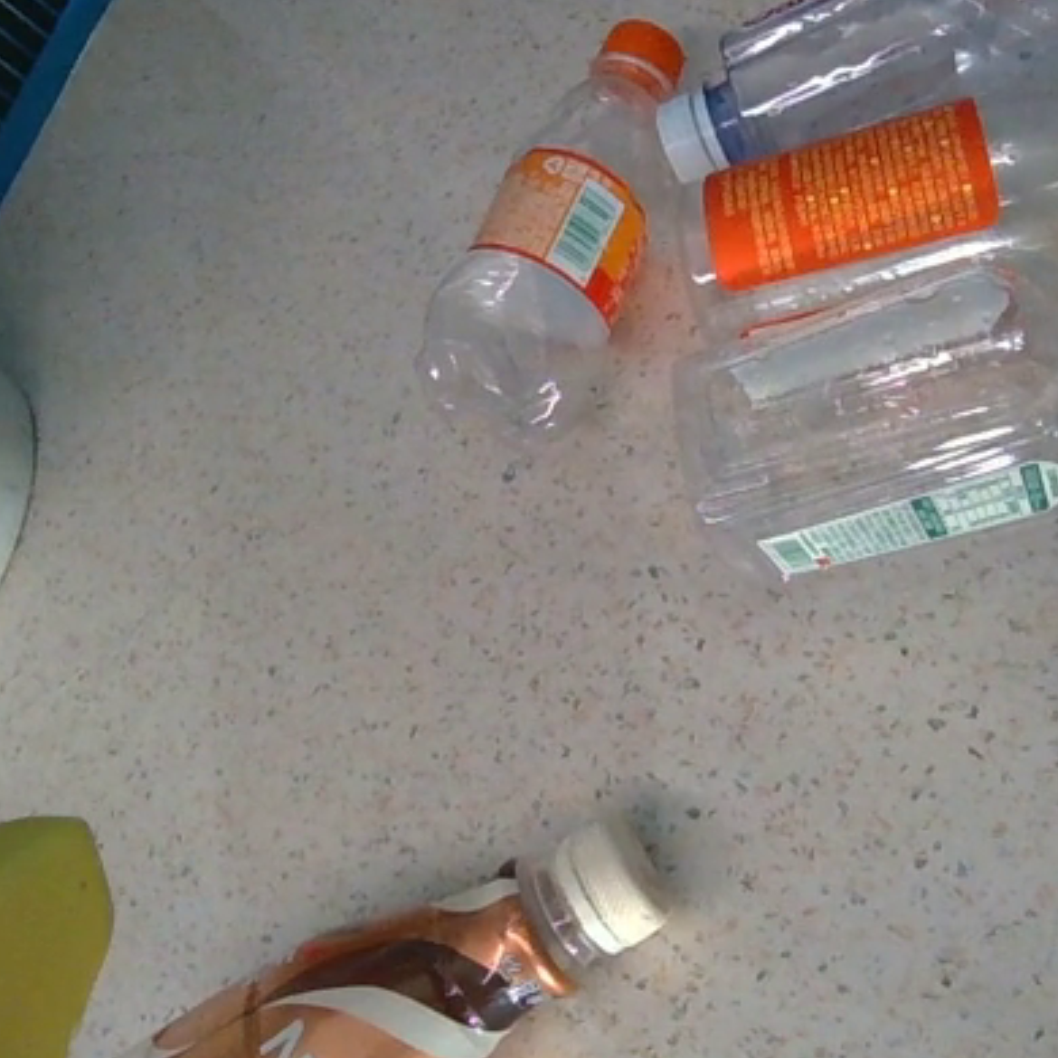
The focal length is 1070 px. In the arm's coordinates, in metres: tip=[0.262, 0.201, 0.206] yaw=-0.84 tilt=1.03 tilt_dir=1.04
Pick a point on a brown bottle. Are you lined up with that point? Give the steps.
Brown bottle: at (337, 1034)
Going straight down, the gripper lands at: (1001, 976)
Error right in the picture ≈ -0.150 m
Error up in the picture ≈ -0.011 m
Picture right, in the arm's axes = (cos(yaw), sin(yaw)) = (cos(-0.84), sin(-0.84)) = (0.667, -0.745)
Picture up, in the arm's axes = (-sin(yaw), cos(yaw)) = (0.745, 0.667)
Move = error right × picture right + error up × picture up = -0.150 × (0.667, -0.745) + (-0.011) × (0.745, 0.667) = (-0.108, 0.104) m
New position = tip + move = (0.262, 0.201) + (-0.108, 0.104) = (0.154, 0.305) m
Distance to move = √((-0.108)² + 0.104²) = 0.150 m
Lined up (within 0.02 m)? 0.150 ≥ 0.02, so no
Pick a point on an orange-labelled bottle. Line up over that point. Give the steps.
Orange-labelled bottle: at (934, 180)
Going straight down, the gripper lands at: (1001, 976)
Error right in the picture ≈ 0.024 m (measured parallel to the ground, though from here the point appears left of the landing spot)
Error up in the picture ≈ 0.183 m
Picture right, in the arm's axes = (cos(yaw), sin(yaw)) = (cos(-0.84), sin(-0.84)) = (0.667, -0.745)
Picture up, in the arm's axes = (-sin(yaw), cos(yaw)) = (0.745, 0.667)
Move = error right × picture right + error up × picture up = 0.024 × (0.667, -0.745) + 0.183 × (0.745, 0.667) = (0.152, 0.104) m
New position = tip + move = (0.262, 0.201) + (0.152, 0.104) = (0.414, 0.305) m
Distance to move = √(0.152² + 0.104²) = 0.184 m
Lined up before moving (within 0.02 m)? 0.184 ≥ 0.02, so no
